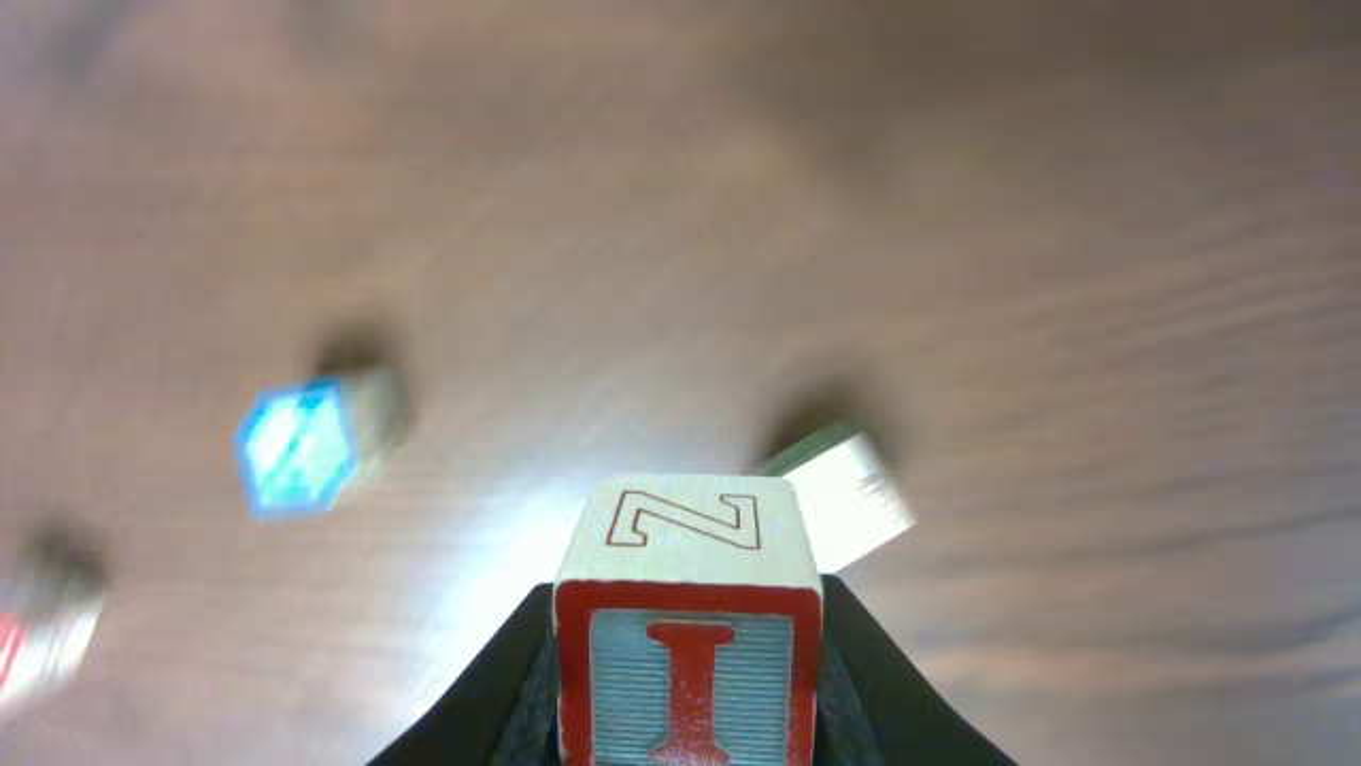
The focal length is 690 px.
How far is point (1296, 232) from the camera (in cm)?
19.4
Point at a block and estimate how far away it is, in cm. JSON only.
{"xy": [687, 588], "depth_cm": 7.4}
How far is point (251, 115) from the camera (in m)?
0.228
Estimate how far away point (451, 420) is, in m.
0.235
